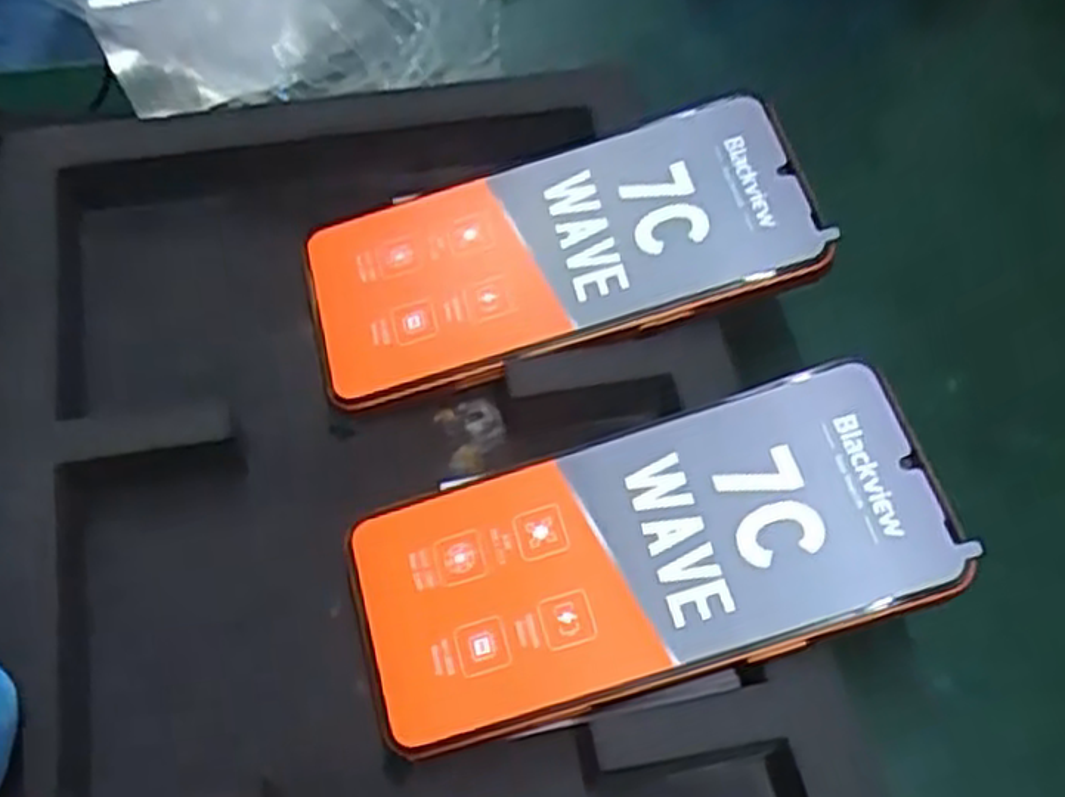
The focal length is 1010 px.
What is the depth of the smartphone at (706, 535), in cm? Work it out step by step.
Opposite edges: (370, 655), (930, 471)
Physical span across the view ≈ 16.5 cm
Span in pixels = √((930 - 370)² + (655 - 471)²) = 589 px
Distance = focal length × physical span / span in pixels = 1010 × 16.5 / 589 = 28.3 cm
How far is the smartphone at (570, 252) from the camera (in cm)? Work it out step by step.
Opposite edges: (318, 329), (801, 178)
Physical span across the view ≈ 16.4 cm
Span in pixels = √((801 - 318)² + (329 - 178)²) = 506 px
Distance = focal length × physical span / span in pixels = 1010 × 16.4 / 506 = 32.7 cm
